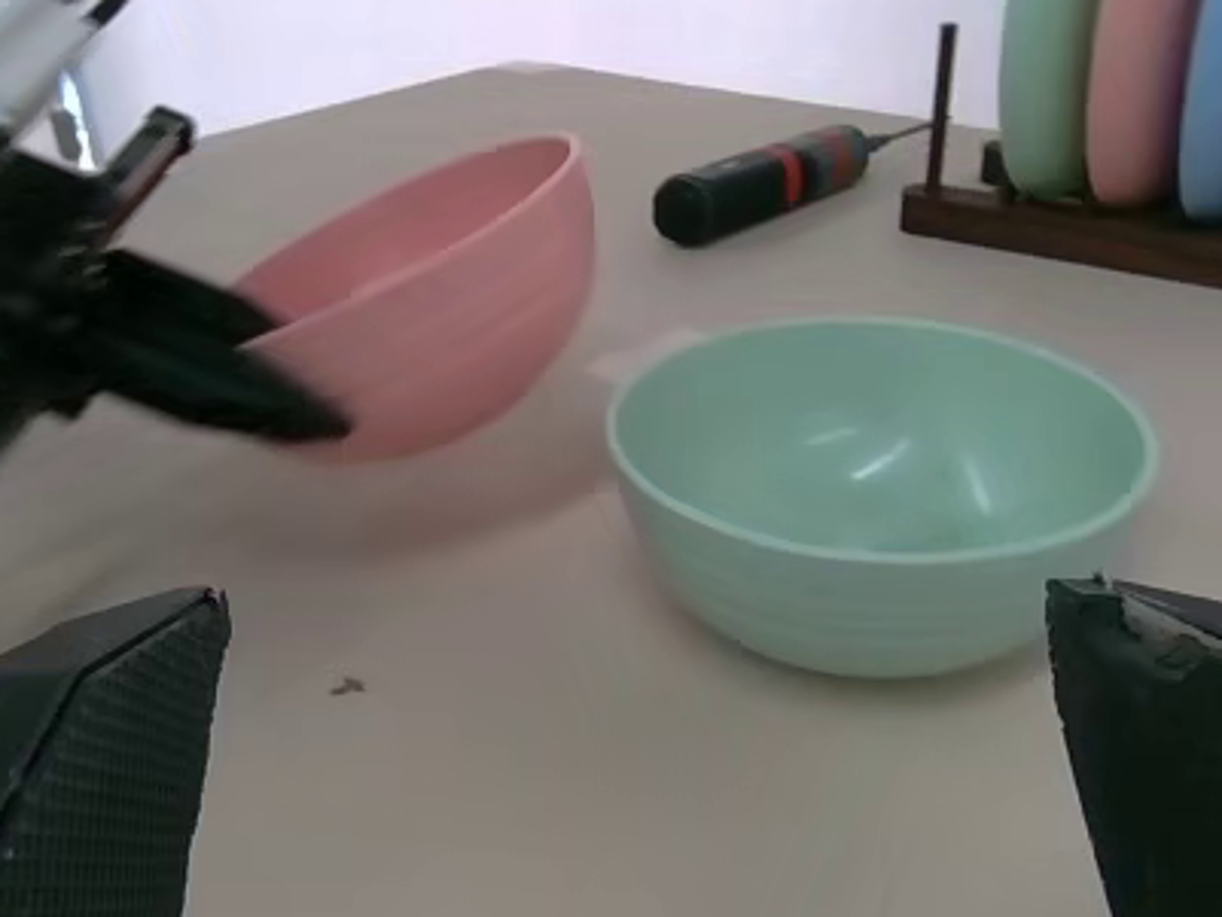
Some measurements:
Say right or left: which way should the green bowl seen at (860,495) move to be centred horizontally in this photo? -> Left.
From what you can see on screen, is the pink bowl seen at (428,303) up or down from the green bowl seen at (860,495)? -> Up.
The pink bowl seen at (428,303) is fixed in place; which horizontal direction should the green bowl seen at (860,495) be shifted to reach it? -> Left.
